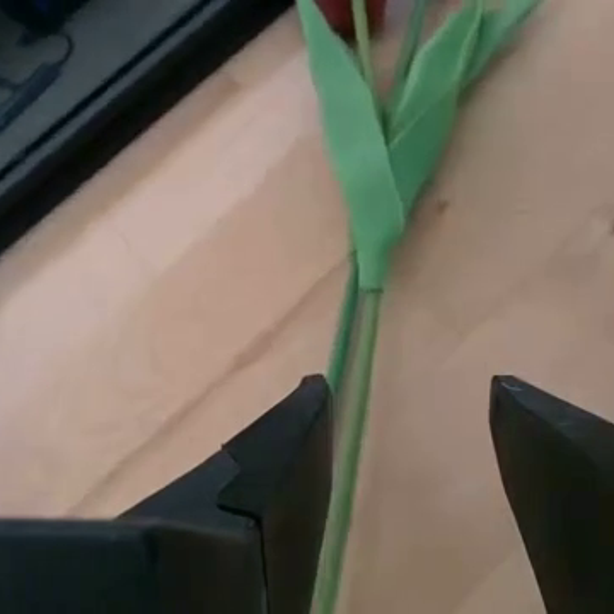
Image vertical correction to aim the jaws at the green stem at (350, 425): down
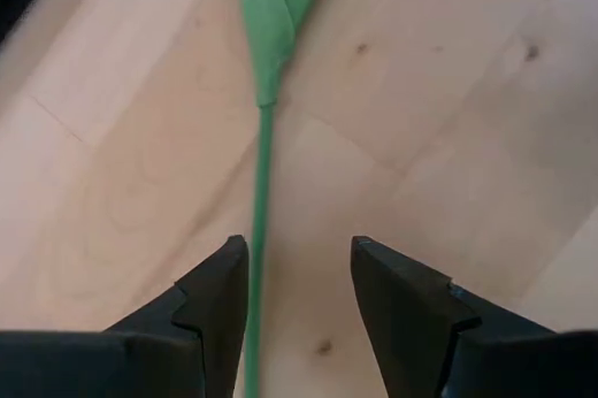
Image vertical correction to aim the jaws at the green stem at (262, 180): up
